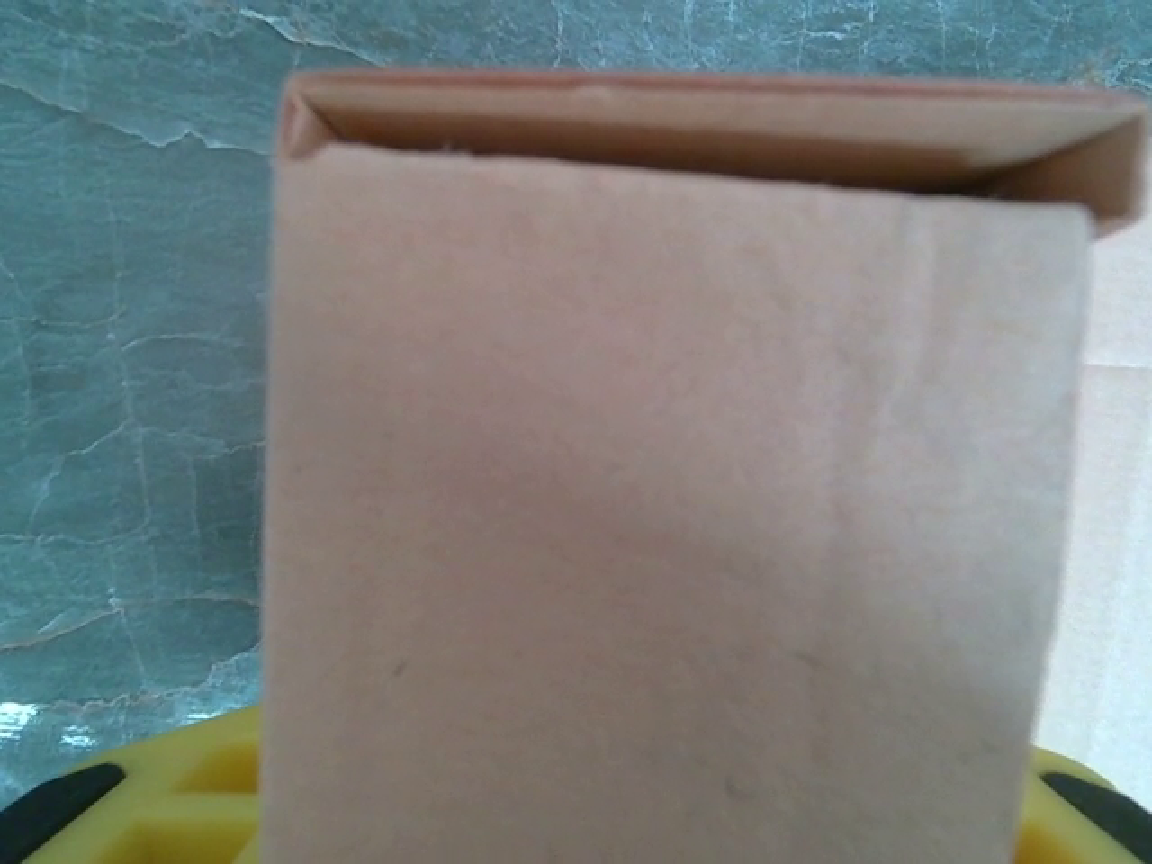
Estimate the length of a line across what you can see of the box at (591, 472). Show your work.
True span ≈ 5.5 cm
Opposite edges: (268, 464), (1070, 484)
Apparent span = sqrt((1070 - 268)^2 + (484 - 464)^2) = 802 px
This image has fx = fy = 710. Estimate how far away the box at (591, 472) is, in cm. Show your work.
Depth = focal length * true span / apparent span = 710 * 5.5 / 802 = 4.9 cm
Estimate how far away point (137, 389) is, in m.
0.116
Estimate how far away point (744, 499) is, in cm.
4.8
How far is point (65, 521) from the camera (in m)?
0.115
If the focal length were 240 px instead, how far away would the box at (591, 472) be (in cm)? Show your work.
Depth = focal length * true span / apparent span = 240 * 5.5 / 802 = 1.6 cm
